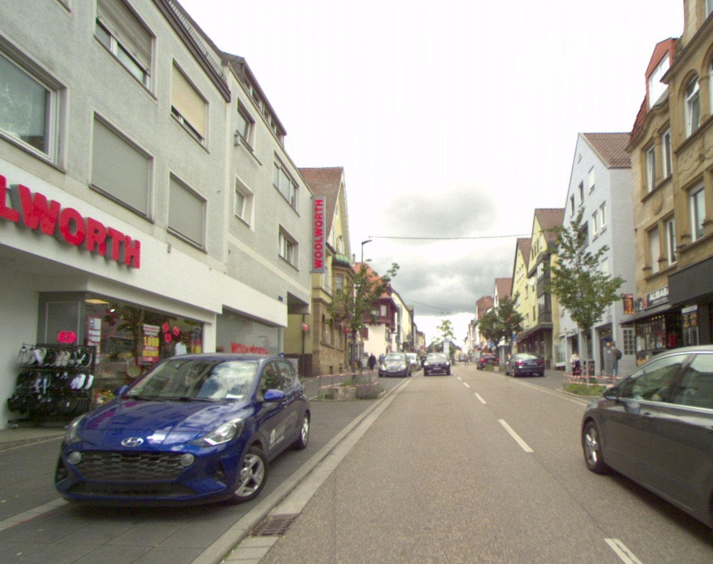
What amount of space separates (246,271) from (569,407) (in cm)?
1120

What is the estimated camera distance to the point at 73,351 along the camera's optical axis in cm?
926

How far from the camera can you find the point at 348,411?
11.9m

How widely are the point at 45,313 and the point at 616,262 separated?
71.6 feet

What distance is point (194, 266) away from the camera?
12.9m

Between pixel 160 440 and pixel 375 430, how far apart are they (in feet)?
17.9

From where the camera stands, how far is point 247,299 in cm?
1602

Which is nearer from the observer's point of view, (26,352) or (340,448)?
(340,448)

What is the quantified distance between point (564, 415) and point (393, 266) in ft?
25.0

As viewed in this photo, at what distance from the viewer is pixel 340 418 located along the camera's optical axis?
1075 centimetres

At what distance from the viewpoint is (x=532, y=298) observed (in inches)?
1624

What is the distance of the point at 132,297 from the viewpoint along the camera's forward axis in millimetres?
10697

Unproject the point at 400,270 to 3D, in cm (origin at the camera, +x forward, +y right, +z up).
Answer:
(1551, 160, 33)

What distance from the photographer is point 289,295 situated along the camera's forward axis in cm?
2068

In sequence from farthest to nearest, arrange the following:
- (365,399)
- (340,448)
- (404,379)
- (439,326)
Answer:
(439,326), (404,379), (365,399), (340,448)

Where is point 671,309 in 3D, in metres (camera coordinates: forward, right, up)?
(14.14, 11.08, -0.88)

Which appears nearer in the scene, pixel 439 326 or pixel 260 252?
pixel 260 252

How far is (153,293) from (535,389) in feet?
45.0

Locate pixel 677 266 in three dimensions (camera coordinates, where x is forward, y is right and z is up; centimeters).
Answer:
(1491, 1175, 69)

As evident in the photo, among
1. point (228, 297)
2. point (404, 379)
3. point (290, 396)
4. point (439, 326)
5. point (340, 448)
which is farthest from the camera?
point (439, 326)

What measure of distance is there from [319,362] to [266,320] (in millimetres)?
9392

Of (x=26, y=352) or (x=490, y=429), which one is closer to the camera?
(x=490, y=429)

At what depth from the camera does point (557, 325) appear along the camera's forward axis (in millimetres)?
32264
